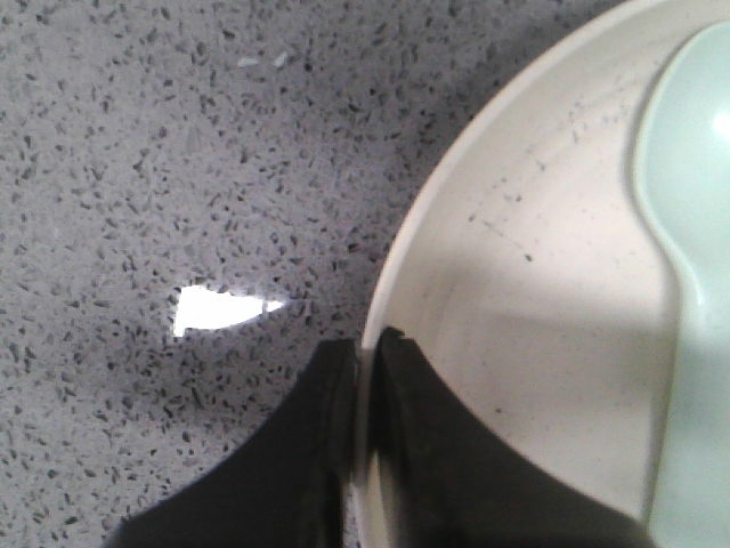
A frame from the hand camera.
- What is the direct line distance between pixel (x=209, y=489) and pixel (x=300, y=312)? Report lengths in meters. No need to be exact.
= 0.08
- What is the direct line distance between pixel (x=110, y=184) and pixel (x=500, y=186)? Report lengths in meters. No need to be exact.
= 0.10
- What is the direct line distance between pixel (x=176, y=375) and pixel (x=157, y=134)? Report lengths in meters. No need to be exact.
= 0.06
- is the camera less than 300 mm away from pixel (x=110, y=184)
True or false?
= True
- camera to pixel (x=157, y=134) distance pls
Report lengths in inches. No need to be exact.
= 6
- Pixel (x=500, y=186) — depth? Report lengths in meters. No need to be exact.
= 0.13
